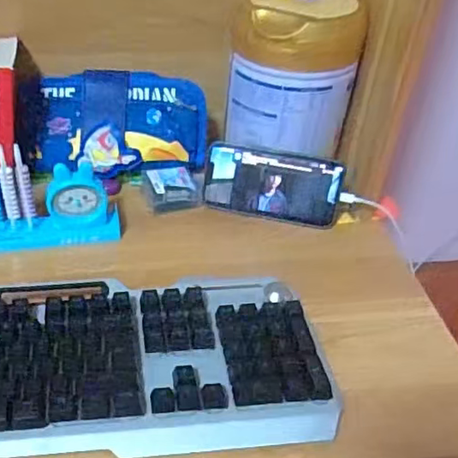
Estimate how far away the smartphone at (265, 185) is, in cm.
62.3
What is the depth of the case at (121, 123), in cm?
66.6
